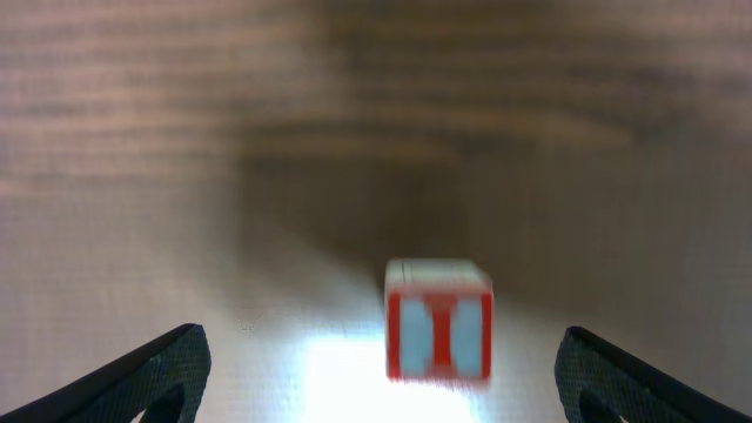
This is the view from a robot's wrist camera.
How far should the jaws open to grab the block? A rough figure will do. Tell me briefly. -> Something like 0.03 meters.
For this image, determine the depth of the block. A rough figure will do. Tell me briefly. -> Estimated at 0.11 meters.
